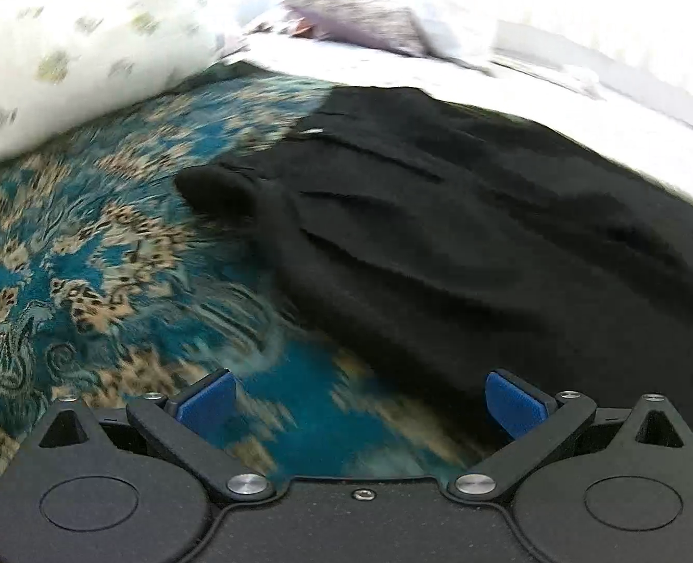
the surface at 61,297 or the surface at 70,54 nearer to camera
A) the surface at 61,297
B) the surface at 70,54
A

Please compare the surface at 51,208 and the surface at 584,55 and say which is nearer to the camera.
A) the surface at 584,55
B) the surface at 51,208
B

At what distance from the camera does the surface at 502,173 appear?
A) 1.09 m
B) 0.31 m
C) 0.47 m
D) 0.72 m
B

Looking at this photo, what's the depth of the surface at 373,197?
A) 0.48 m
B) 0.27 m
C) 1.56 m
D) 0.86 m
B

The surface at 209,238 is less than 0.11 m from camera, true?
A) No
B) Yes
A

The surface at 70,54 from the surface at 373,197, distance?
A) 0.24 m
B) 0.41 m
B

